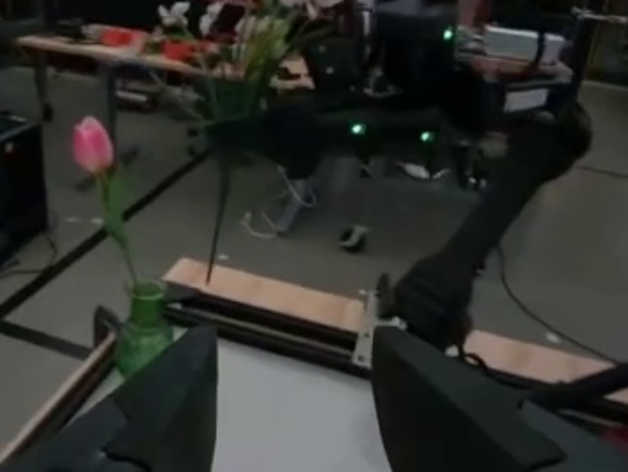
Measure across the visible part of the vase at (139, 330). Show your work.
Physical size ~ 6.3 cm
Opposite edges: (119, 330), (172, 330)
Apparent size = 172 - 119 = 53 px
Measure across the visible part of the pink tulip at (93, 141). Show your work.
Physical size ~ 4.9 cm
Opposite edges: (93, 118), (93, 173)
Apparent size = 173 - 118 = 55 px
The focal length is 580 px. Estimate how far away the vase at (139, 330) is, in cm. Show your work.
Distance = focal length * physical size / apparent size = 580 * 6.3 / 53 = 68.9 cm
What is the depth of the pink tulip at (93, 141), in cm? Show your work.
Distance = focal length * physical size / apparent size = 580 * 4.9 / 55 = 51.7 cm
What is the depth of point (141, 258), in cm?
266.5
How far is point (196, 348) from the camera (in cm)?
9.2
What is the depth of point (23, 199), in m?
2.584
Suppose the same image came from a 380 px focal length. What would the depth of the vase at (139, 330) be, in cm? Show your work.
Distance = focal length * physical size / apparent size = 380 * 6.3 / 53 = 45.2 cm
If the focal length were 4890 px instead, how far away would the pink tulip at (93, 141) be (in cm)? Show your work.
Distance = focal length * physical size / apparent size = 4890 * 4.9 / 55 = 435.7 cm
